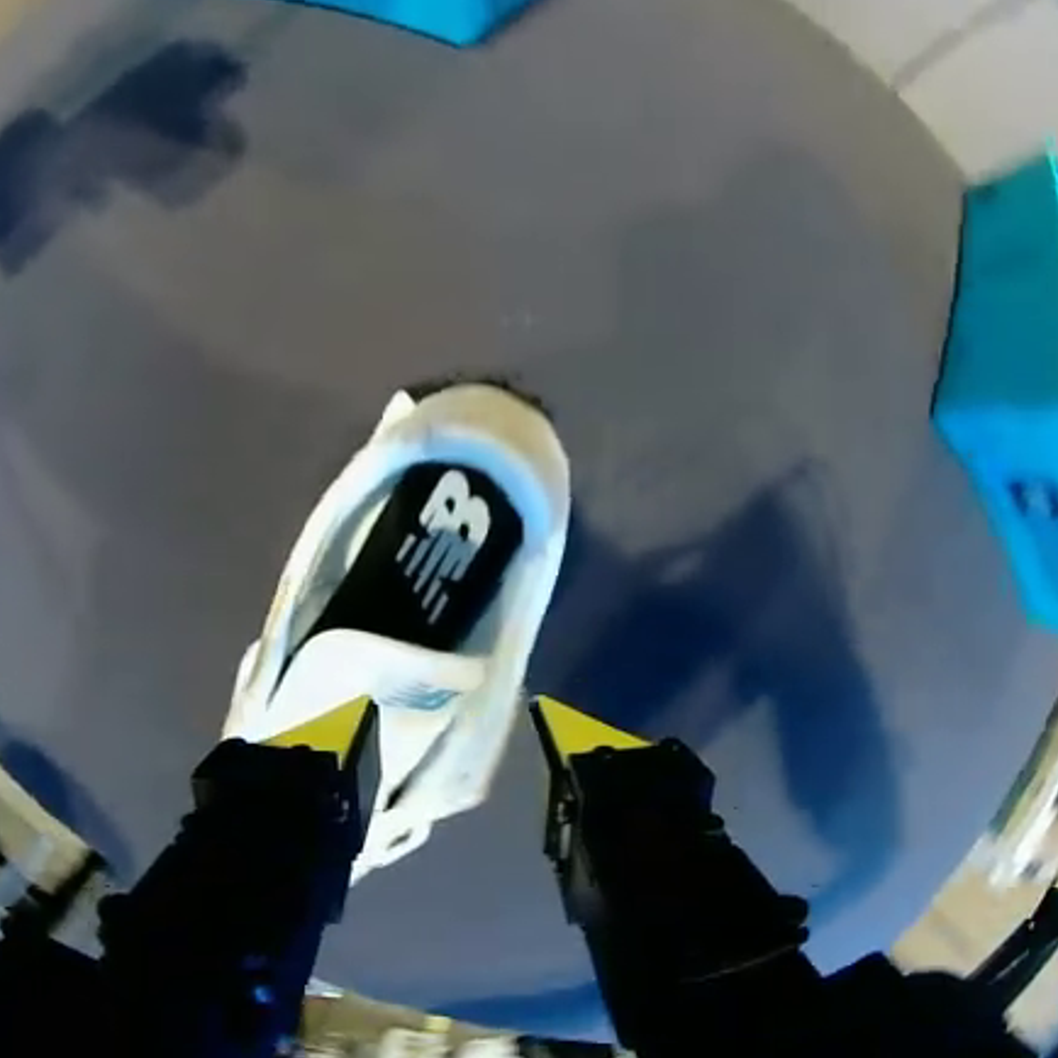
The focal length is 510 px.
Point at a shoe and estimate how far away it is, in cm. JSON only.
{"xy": [413, 593], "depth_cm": 21.0}
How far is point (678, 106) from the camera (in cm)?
23.1
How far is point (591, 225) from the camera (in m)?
0.240
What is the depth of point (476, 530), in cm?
20.9
